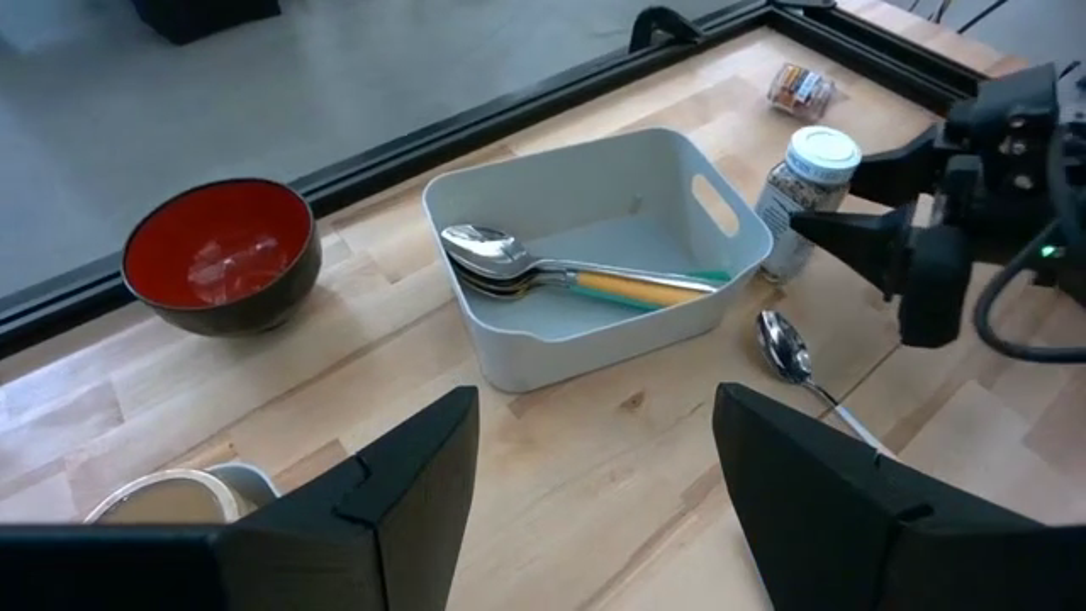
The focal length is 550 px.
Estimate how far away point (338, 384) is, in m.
0.36
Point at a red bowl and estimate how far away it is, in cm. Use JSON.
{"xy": [221, 255], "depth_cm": 37.2}
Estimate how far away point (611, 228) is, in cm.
44.4
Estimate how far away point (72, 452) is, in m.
0.33
